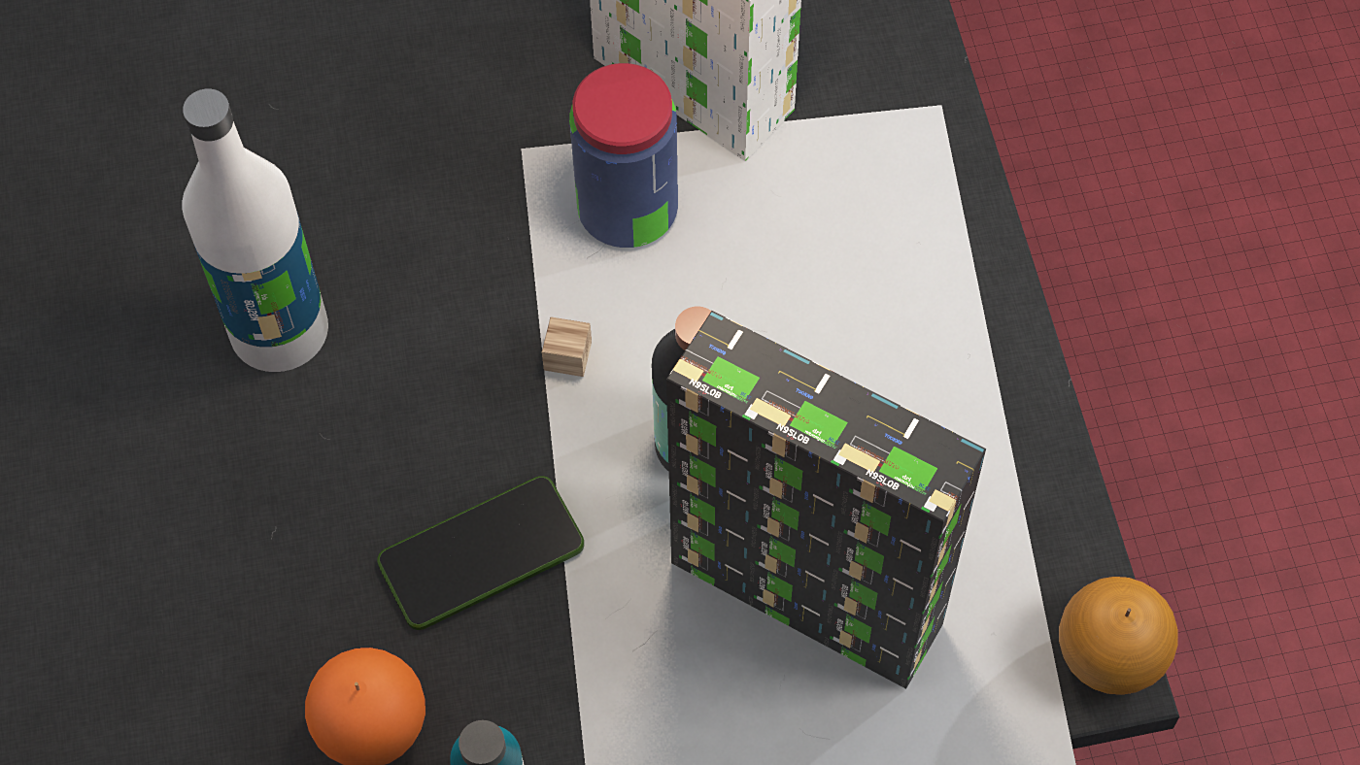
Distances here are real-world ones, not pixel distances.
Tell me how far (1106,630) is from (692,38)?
54.4cm

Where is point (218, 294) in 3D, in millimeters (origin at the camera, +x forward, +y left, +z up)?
(1711, 335, 64)

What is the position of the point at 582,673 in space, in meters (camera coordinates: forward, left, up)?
(1.683, 0.070, -0.207)

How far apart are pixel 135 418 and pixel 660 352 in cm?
42.2

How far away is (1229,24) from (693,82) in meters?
1.276

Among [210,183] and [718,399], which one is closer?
[718,399]

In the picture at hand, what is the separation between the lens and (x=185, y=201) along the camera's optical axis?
1639mm

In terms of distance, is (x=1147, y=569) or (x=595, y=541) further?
(x=1147, y=569)

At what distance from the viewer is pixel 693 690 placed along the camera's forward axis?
1.676 metres

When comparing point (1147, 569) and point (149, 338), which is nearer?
point (149, 338)

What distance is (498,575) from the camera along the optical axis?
5.607 feet

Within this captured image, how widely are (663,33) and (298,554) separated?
1.588 ft

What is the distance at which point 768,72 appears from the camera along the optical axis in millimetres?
1805

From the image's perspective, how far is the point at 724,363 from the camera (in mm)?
1466

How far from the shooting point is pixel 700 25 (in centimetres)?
176.6

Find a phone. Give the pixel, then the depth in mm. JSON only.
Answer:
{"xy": [480, 552], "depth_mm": 1717}

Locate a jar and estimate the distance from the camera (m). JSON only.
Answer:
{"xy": [625, 154], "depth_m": 1.728}

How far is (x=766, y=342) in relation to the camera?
1.473m

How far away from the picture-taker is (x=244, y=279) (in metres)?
1.671
